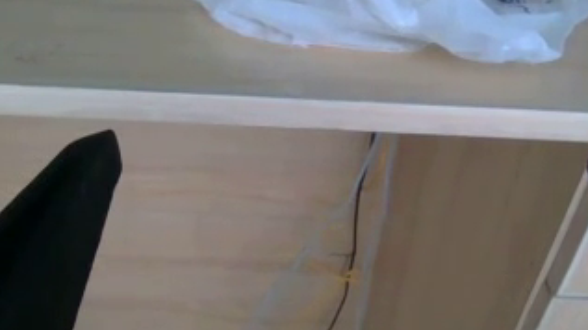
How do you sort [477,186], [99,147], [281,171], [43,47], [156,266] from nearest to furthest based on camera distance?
[99,147]
[43,47]
[477,186]
[281,171]
[156,266]

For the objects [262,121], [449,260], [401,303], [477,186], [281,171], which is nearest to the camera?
[262,121]

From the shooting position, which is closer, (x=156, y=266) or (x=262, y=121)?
(x=262, y=121)

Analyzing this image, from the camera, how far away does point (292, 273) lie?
1.04 metres

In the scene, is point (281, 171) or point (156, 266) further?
point (156, 266)

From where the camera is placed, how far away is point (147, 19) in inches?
15.26

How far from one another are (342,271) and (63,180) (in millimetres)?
943

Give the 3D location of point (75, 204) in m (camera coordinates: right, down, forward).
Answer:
(-0.038, 0.007, 0.104)

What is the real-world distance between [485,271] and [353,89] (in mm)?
279

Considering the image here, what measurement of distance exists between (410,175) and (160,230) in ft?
1.47

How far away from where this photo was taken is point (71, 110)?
0.32 metres

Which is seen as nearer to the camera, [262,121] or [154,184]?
[262,121]

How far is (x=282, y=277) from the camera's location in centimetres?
105.0

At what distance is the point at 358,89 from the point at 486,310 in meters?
0.29

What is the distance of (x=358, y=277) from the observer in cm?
101.7

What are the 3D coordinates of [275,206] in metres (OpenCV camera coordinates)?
(-0.031, 0.068, 0.968)

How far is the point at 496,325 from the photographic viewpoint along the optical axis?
49.8 centimetres

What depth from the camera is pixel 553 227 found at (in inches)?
16.02

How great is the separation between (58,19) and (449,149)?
0.41m

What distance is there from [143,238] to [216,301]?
190 mm

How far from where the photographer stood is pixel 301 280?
3.445 ft

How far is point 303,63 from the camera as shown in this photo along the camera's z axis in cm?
34.8

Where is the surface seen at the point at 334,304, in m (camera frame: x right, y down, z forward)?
(0.072, 0.254, 1.088)
